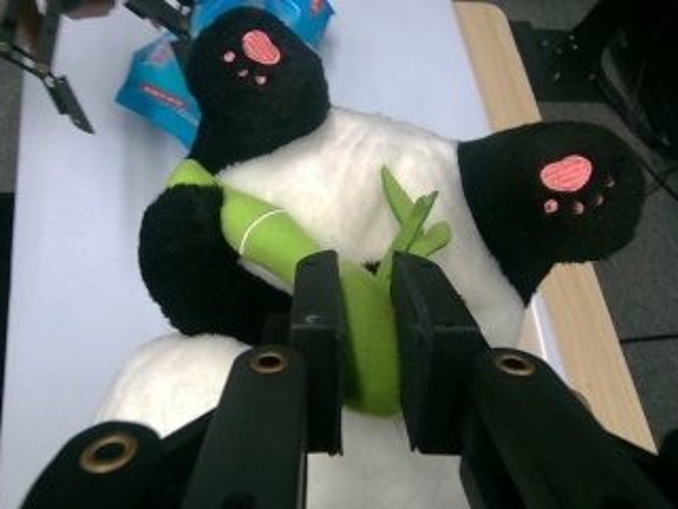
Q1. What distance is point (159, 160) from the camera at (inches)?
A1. 17.8

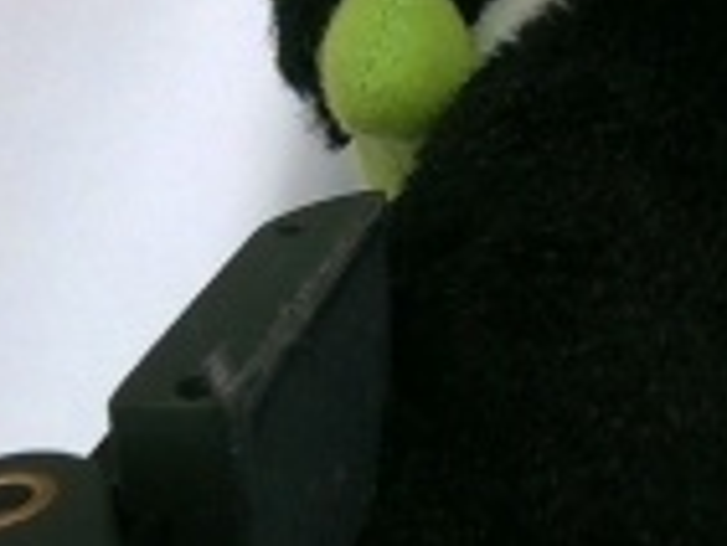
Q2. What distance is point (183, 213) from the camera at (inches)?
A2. 10.4

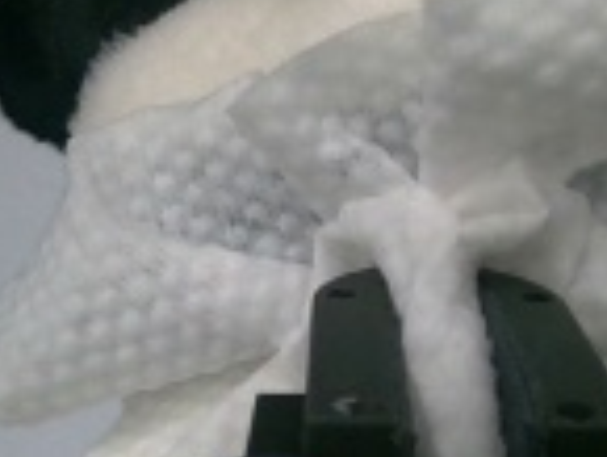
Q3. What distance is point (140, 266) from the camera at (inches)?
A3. 4.2

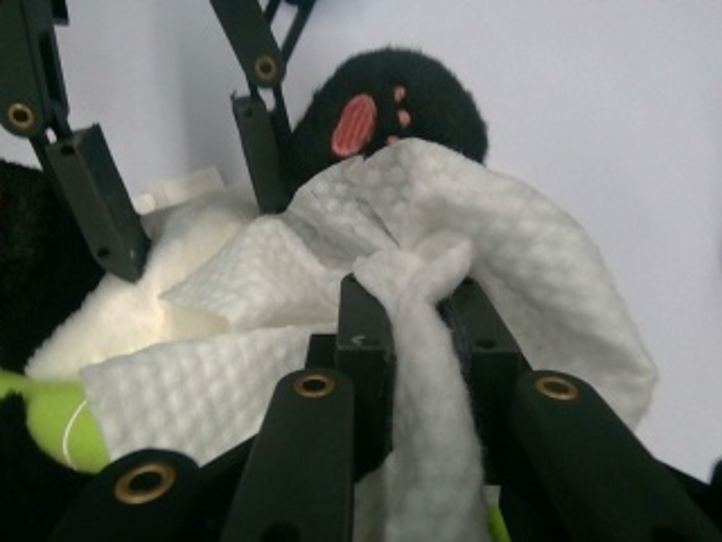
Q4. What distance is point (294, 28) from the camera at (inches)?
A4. 11.7

